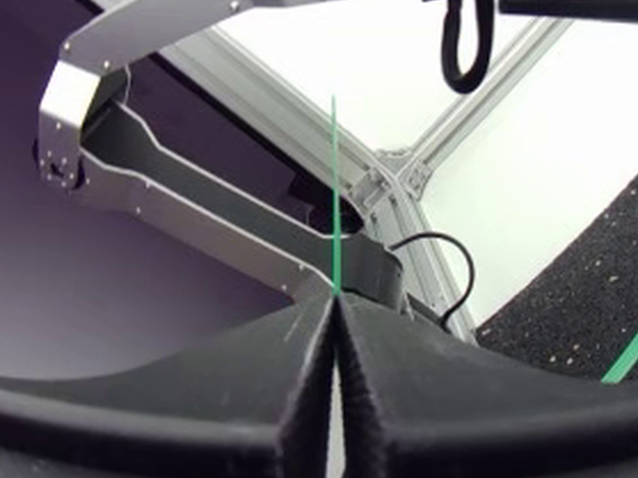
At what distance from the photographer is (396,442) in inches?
1.62

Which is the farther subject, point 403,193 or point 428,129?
point 428,129

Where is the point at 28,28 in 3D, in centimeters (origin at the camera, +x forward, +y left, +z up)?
(236.1, 161.6, 109.3)

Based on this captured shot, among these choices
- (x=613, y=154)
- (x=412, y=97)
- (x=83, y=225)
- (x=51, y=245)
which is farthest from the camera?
(x=83, y=225)

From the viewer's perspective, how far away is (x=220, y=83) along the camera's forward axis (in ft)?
2.326

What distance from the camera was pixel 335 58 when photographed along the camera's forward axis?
0.728 metres

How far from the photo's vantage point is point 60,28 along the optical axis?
2.432 metres

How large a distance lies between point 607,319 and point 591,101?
30.3 centimetres

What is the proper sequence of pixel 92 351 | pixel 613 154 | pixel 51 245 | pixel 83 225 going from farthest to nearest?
pixel 83 225 > pixel 51 245 > pixel 92 351 > pixel 613 154

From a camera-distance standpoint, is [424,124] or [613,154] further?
[424,124]

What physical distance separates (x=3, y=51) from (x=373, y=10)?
86.98 inches

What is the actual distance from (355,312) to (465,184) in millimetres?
618

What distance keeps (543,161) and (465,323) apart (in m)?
0.220

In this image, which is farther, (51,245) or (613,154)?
(51,245)

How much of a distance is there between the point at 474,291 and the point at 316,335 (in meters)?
0.484

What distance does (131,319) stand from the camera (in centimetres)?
170.0

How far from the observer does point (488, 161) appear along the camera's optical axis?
2.176ft

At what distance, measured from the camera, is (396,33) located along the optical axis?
28.00 inches

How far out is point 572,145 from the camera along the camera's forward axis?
0.529 metres

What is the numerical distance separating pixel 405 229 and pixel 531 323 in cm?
26.4

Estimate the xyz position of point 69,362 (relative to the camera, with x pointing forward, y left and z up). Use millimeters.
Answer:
(1395, 736, -385)

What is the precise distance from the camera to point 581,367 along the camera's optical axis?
357 millimetres

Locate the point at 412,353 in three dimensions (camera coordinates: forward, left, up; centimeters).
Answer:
(7.1, -1.3, -1.6)
